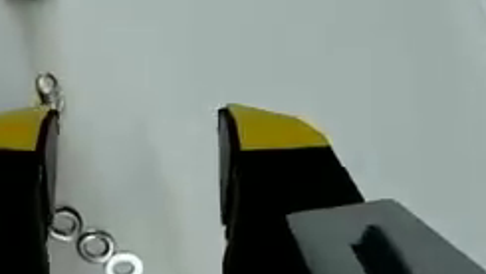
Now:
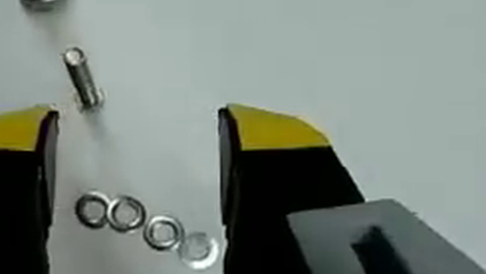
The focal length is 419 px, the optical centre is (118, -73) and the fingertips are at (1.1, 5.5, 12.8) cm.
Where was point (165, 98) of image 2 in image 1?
[131, 106]
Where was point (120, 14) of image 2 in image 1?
[101, 9]
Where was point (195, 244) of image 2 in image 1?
[120, 261]
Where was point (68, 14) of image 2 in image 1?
[48, 8]
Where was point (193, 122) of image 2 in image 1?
[152, 134]
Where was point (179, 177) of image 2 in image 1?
[123, 190]
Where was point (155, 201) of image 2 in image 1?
[95, 214]
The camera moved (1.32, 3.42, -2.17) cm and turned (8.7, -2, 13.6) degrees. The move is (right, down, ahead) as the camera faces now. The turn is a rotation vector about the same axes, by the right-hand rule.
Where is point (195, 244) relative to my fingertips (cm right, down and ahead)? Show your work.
Match in image 1: (120, 261)
Lens distortion: too large to triangulate
Depth by eye ≈ 15.9 cm
Right of the camera ≈ 3.7 cm
Down from the camera ≈ 15.5 cm
Offset = (right, down, depth) − fingertips = (3.7, 15.5, 15.9) − (1.1, 5.5, 12.8) = (2.6, 10.0, 3.1) cm
Would closing now pinch that exact spot? no
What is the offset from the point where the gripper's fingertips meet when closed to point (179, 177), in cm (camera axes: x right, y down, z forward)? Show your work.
Match in image 1: (123, 190)
Lens distortion: too large to triangulate
Depth by eye ≈ 18.4 cm
Right of the camera ≈ 3.1 cm
Down from the camera ≈ 12.7 cm
Offset = (right, down, depth) − fingertips = (3.1, 12.7, 18.4) − (1.1, 5.5, 12.8) = (2.0, 7.2, 5.6) cm
Would closing now pinch that exact spot? no
